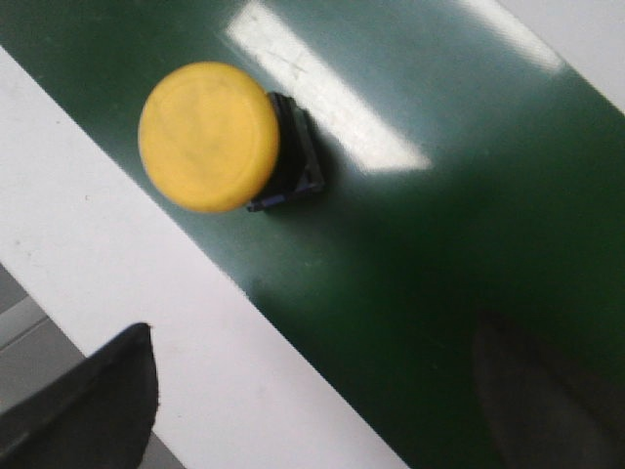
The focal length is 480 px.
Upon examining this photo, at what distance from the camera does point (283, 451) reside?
0.280 meters

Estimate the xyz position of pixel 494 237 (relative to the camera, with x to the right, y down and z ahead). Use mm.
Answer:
(69, 6, 181)

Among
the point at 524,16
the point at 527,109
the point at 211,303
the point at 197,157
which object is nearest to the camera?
the point at 197,157

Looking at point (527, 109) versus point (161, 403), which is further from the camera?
point (161, 403)

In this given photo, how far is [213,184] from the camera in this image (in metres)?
0.126

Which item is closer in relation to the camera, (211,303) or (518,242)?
(518,242)

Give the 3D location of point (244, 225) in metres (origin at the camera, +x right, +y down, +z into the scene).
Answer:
(-0.027, 0.001, 0.201)

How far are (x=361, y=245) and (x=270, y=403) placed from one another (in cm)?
13.7

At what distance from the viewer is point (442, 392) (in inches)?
7.43

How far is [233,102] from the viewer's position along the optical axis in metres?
0.124

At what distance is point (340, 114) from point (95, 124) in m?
0.107

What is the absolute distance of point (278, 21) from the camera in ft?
0.636

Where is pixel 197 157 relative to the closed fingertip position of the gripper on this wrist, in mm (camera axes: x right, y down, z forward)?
(-32, -49, 10)

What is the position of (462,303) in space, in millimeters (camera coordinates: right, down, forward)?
(59, 31, 185)

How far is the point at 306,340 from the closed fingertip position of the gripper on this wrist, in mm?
83

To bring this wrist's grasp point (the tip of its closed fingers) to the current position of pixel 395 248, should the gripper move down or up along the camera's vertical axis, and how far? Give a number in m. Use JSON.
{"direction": "up", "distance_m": 0.022}

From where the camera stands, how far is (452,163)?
0.183 m

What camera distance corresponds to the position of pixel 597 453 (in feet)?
0.229

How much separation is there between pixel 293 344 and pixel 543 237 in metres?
0.105

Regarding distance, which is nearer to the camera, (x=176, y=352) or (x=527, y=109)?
(x=527, y=109)

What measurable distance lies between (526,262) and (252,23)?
5.58 inches

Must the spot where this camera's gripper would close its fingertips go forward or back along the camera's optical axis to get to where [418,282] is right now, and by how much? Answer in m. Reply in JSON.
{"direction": "forward", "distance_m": 0.071}

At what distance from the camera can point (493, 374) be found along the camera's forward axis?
0.345 feet

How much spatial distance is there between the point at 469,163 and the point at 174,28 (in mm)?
132

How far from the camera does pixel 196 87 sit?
12.5 centimetres

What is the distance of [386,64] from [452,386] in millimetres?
127

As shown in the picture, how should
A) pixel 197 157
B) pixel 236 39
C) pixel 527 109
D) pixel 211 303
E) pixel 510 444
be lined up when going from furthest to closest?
1. pixel 211 303
2. pixel 236 39
3. pixel 527 109
4. pixel 197 157
5. pixel 510 444
